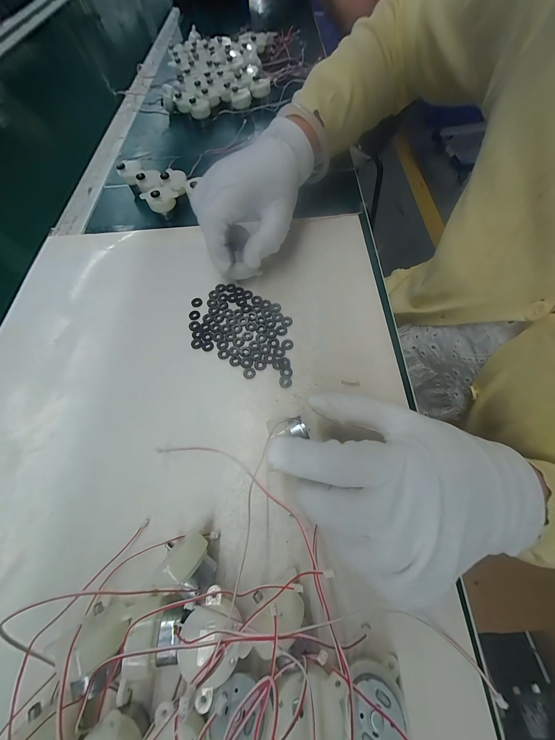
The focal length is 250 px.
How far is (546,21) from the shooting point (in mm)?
154

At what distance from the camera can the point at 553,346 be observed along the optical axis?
16.6 cm

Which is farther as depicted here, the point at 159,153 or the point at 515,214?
the point at 159,153

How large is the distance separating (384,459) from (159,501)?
0.514 feet

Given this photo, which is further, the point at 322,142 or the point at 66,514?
the point at 322,142

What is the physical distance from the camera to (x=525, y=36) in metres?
0.167

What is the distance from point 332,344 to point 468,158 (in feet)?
6.404

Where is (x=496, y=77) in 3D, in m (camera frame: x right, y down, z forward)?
(0.165, -0.222, 0.193)

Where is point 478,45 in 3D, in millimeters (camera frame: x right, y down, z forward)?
(158, -255, 201)

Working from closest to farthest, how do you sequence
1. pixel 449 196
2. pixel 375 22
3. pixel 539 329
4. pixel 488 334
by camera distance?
pixel 539 329 < pixel 488 334 < pixel 375 22 < pixel 449 196

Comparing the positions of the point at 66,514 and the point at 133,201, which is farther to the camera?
the point at 133,201

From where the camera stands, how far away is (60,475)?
192mm

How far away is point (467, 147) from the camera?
1406 mm

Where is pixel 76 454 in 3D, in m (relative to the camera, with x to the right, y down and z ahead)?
(-0.155, 0.065, 0.197)

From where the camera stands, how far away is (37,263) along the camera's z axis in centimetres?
29.5

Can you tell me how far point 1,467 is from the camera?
20.2 cm

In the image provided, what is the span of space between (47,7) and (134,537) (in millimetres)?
1448

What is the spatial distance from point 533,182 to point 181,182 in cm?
33.2

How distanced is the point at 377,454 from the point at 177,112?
0.600 meters

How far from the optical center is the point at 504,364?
194 millimetres

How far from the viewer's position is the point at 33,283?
282mm

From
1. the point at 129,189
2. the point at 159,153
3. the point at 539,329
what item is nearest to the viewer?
the point at 539,329

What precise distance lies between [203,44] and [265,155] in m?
0.523
